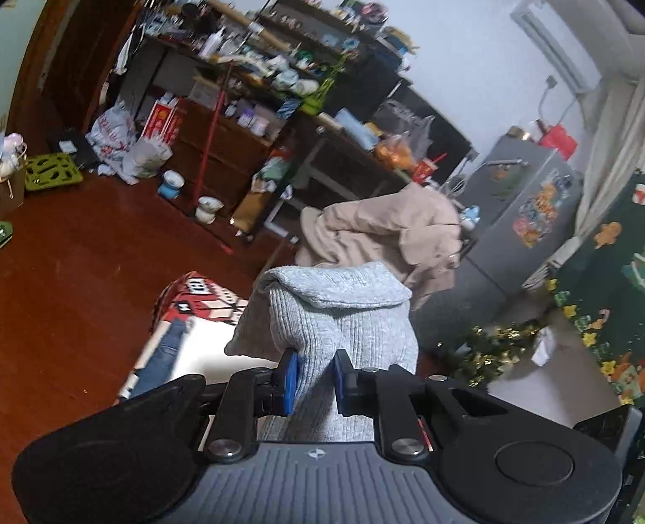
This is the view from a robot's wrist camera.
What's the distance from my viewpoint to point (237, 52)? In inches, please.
50.8
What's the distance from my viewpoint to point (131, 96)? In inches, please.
61.1
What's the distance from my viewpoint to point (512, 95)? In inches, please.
61.8
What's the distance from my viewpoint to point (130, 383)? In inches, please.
10.1
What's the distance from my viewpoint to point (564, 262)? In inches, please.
48.4
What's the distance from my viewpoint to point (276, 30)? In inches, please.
54.8
